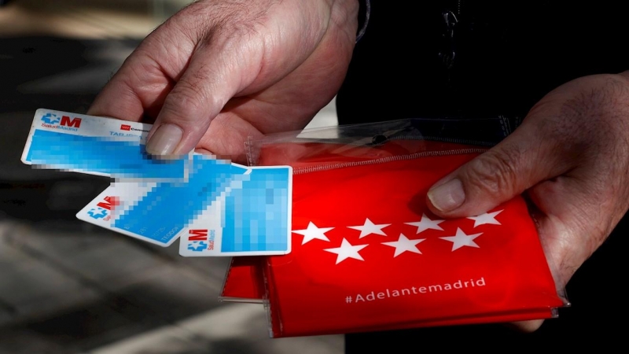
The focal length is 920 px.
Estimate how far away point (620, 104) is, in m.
0.509
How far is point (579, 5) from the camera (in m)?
0.523
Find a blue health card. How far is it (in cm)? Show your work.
Pixel: (178, 200)
Endpoints: (126, 230), (239, 166)
Size in the image = √((239 - 126)² + (230 - 166)²) = 130 px
Real size ≈ 7.2 cm
Depth = focal length × real size / size in the image = 920 × 7.2 / 130 = 51.0 cm
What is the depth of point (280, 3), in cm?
58.0
